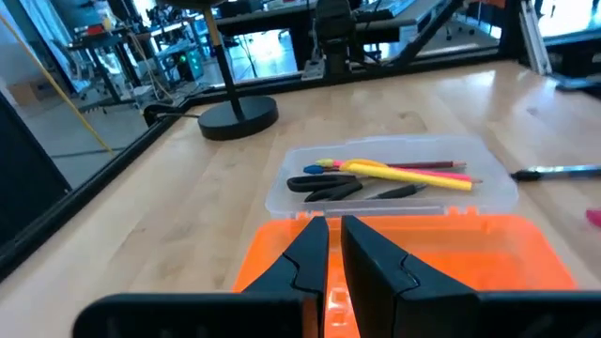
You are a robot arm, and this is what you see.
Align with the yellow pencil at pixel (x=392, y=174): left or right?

right

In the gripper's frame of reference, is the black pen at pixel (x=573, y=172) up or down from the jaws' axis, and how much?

down: 4.5 centimeters

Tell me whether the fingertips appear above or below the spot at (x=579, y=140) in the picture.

below

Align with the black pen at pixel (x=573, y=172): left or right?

right

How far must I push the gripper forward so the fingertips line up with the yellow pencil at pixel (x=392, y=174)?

20.8 centimeters

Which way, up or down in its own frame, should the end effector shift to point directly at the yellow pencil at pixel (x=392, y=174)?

down

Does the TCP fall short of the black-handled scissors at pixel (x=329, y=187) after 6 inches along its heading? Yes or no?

yes

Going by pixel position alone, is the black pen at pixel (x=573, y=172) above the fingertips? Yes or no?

yes

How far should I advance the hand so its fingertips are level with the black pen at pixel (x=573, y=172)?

18.1 centimeters

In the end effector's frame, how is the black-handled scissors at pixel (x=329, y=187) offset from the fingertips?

right: 1.7 centimeters, down: 7.3 centimeters and forward: 20.9 centimeters

